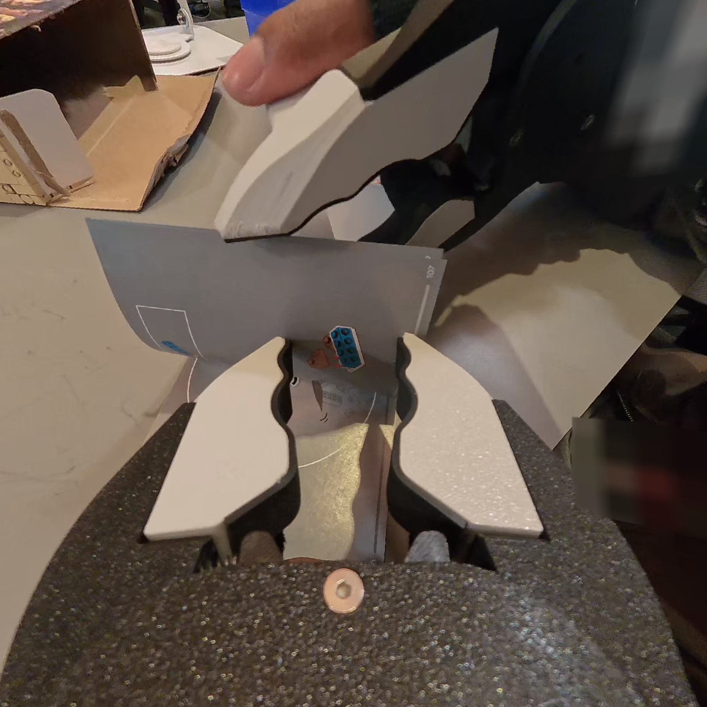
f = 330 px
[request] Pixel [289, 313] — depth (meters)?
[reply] 0.135 m
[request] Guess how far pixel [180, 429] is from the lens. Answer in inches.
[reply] 3.2 in
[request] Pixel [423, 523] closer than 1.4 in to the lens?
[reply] no
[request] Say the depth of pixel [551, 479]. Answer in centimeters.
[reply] 7.1 cm
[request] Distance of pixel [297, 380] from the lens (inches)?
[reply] 7.6 in
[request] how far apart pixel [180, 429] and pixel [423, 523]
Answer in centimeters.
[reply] 6.2 cm
